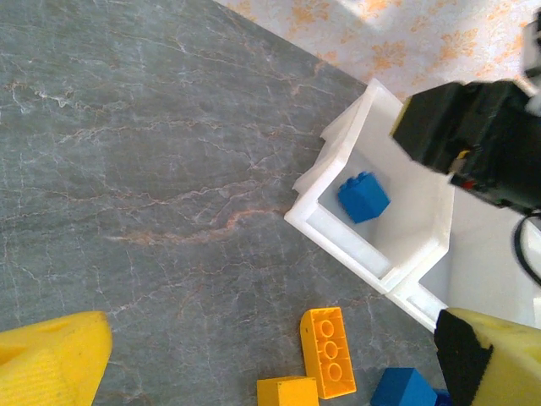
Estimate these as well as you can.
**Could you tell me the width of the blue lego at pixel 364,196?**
roughly 46 mm

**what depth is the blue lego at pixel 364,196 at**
roughly 336 mm

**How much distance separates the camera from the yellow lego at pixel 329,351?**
roughly 267 mm

